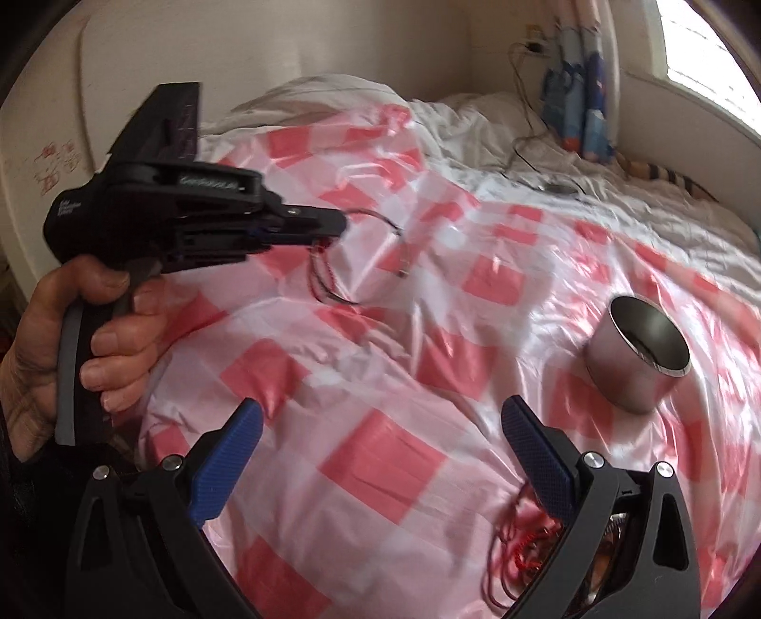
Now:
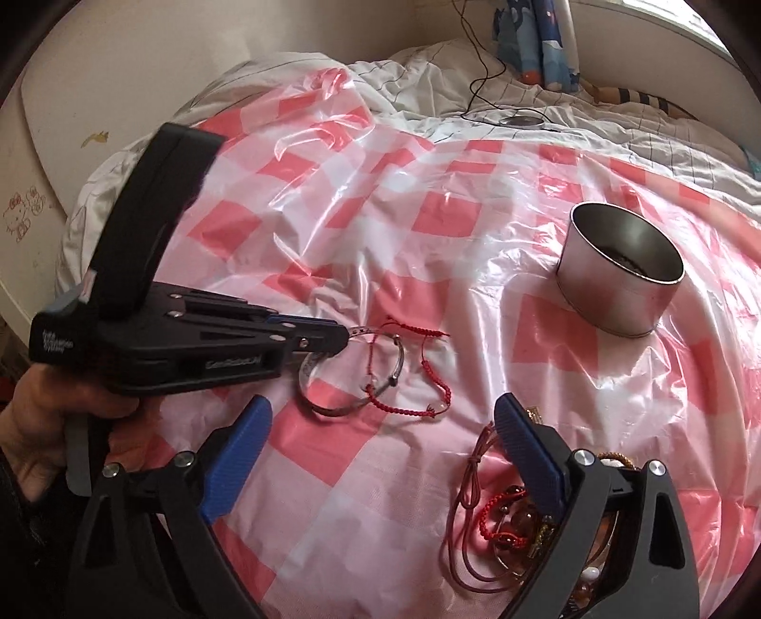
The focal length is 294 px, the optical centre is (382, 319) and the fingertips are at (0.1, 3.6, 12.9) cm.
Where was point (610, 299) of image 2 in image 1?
[627, 381]
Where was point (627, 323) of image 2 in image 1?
[637, 401]
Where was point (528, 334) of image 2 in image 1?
[561, 405]
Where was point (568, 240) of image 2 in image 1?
[601, 325]
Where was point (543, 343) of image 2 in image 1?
[572, 413]
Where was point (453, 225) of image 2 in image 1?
[500, 292]
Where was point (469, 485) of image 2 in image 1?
[506, 525]
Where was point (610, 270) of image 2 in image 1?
[630, 355]
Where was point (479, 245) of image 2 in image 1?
[524, 317]
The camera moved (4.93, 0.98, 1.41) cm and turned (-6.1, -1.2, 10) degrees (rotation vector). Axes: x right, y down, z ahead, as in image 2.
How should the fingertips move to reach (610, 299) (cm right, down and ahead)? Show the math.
In image 1: (627, 381)
Lens distortion: too large to triangulate
Depth ≈ 14.4 cm
Right of the camera ≈ 14.5 cm
Down from the camera ≈ -1.3 cm
Offset = (right, down, depth) - fingertips = (14.5, -1.3, 14.4) - (0.1, 3.6, 12.9) = (14.4, -4.9, 1.5) cm
Between the fingers? no
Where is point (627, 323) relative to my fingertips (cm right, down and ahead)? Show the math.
In image 1: (637, 401)
Lens distortion: too large to triangulate
Depth ≈ 14.3 cm
Right of the camera ≈ 16.1 cm
Down from the camera ≈ 0.3 cm
Offset = (right, down, depth) - fingertips = (16.1, 0.3, 14.3) - (0.1, 3.6, 12.9) = (16.0, -3.3, 1.4) cm
Between the fingers? no
